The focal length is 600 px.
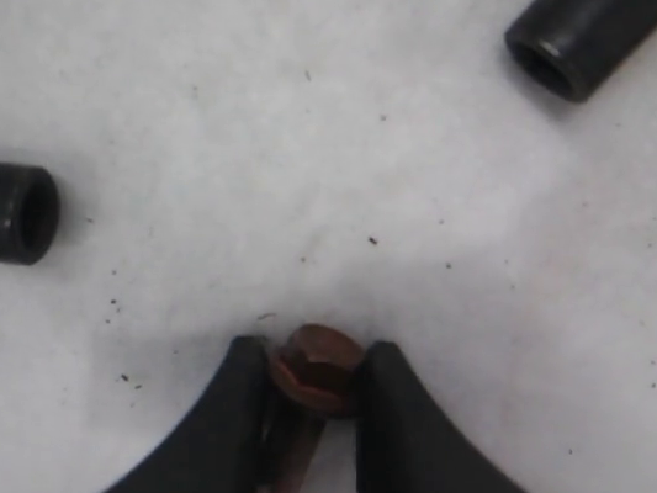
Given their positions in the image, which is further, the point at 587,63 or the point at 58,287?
the point at 58,287

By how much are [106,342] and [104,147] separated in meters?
0.038

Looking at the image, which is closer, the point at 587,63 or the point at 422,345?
the point at 587,63

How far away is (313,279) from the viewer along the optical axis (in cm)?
11.4

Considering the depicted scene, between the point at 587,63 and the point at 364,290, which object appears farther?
the point at 364,290

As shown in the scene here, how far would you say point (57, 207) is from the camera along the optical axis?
4.36 inches

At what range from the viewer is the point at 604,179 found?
0.108 metres

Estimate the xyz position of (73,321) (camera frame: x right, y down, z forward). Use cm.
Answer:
(-5.0, 1.5, 11.7)

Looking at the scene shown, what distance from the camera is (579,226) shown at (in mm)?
110

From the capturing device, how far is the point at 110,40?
105mm

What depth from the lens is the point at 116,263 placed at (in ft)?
0.375

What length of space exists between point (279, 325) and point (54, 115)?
0.057 m

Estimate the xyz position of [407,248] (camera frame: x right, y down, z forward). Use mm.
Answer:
(15, 0, 112)

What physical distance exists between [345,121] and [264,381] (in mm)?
48

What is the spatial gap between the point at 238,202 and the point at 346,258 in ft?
0.075

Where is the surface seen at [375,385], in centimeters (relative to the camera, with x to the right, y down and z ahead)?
(0.8, 2.3, 10.0)

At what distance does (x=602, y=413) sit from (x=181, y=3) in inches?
4.30

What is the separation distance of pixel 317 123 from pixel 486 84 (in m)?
0.030

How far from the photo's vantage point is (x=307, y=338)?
4.31 inches

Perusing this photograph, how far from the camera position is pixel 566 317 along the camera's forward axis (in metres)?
0.114

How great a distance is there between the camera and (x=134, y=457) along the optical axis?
0.407 ft
